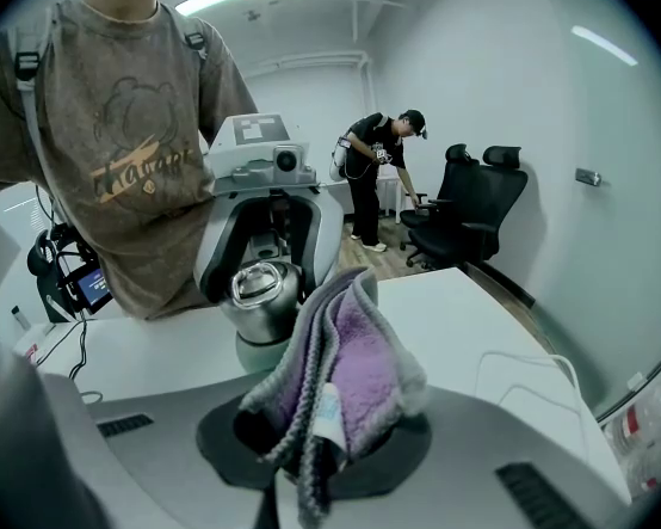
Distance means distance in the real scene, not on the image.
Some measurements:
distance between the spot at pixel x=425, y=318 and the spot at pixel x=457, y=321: 46 mm
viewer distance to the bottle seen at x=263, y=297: 89 mm
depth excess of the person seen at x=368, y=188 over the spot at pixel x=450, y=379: 1694 mm
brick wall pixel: No brick wall visible
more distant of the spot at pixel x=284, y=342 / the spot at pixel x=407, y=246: The spot at pixel x=407, y=246
